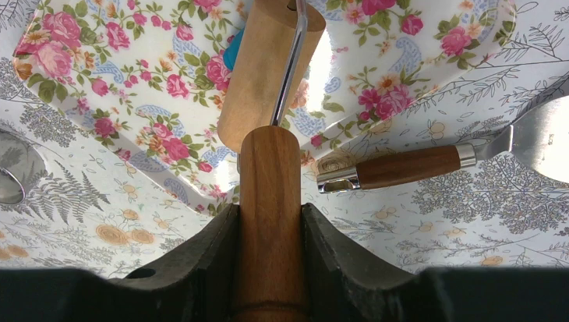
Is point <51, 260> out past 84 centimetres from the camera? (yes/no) no
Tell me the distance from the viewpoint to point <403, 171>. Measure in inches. 10.7 inches
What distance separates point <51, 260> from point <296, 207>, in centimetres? 49.3 centimetres
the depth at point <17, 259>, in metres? 0.473 metres
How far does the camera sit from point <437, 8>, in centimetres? 21.2 centimetres
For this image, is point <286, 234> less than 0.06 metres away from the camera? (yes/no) no
